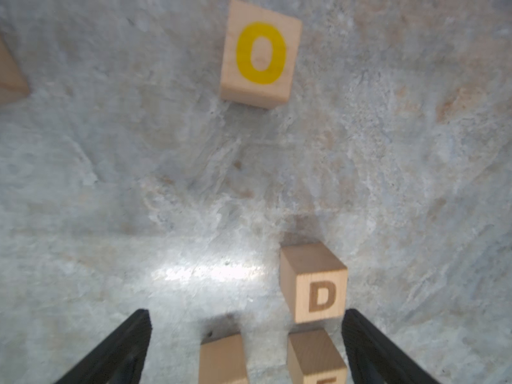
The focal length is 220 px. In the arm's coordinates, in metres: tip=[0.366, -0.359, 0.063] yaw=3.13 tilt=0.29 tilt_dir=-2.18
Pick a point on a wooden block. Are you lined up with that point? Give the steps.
Wooden block: at (263, 34)
Spot straight below the gripper: (236, 261)
Gap right in the picture ~ 0.009 m
Gap up in the picture ~ 0.109 m
Picture right, in the arm's axes = (cos(yaw), sin(yaw)) = (cos(3.13), sin(3.13)) = (-1.000, 0.012)
Picture up, in the arm's axes = (-sin(yaw), cos(yaw)) = (-0.012, -1.000)
Move = gap right * picture right + gap up * picture up = 0.009 * (-1.000, 0.012) + 0.109 * (-0.012, -1.000) = (-0.010, -0.109) m
Goal = tip + move = (0.366, -0.359) + (-0.010, -0.109) = (0.356, -0.468) m
Distance to move = sqrt((-0.010)**2 + (-0.109)**2) = 0.109 m
Lined up (within 0.02 m)? 0.109 >= 0.02, so no
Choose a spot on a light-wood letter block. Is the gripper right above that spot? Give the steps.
Light-wood letter block: at (223, 357)
Spot straight below the gripper: (236, 261)
Gap right in the picture ~ -0.010 m
Gap up in the picture ~ -0.056 m
Picture right, in the arm's axes = (cos(yaw), sin(yaw)) = (cos(3.13), sin(3.13)) = (-1.000, 0.012)
Picture up, in the arm's axes = (-sin(yaw), cos(yaw)) = (-0.012, -1.000)
Move = gap right * picture right + gap up * picture up = -0.010 * (-1.000, 0.012) + (-0.056) * (-0.012, -1.000) = (0.011, 0.056) m
Goal = tip + move = (0.366, -0.359) + (0.011, 0.056) = (0.377, -0.303) m
Distance to move = sqrt(0.011**2 + 0.056**2) = 0.057 m
Lined up (within 0.02 m)? 0.057 >= 0.02, so no
